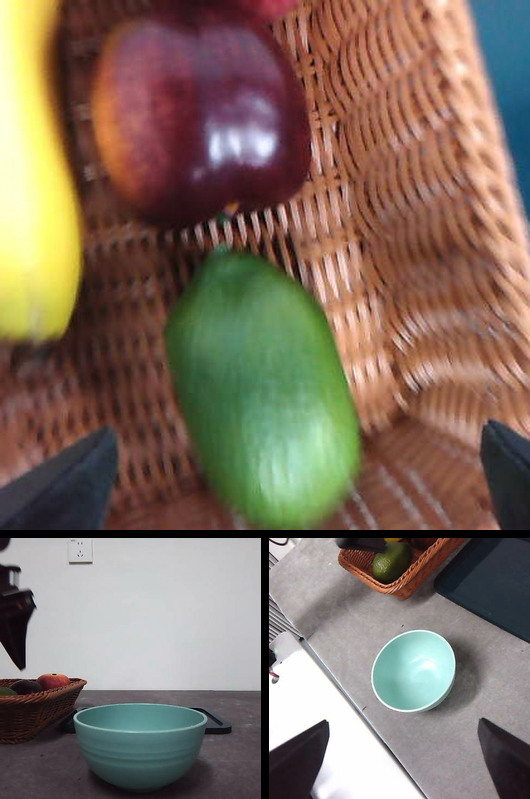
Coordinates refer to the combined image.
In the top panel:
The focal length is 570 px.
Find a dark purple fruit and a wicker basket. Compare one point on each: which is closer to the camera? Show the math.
Dark purple fruit: pixel (204, 120), depth ≈ 15.5 cm
Wicker basket: pixel (418, 227), depth ≈ 19.1 cm
Depths: 15.5 < 19.1
Answer: dark purple fruit
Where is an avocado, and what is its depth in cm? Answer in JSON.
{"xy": [263, 389], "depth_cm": 15.5}
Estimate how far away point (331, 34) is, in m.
0.208
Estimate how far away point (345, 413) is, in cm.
16.4
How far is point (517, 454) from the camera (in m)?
0.105
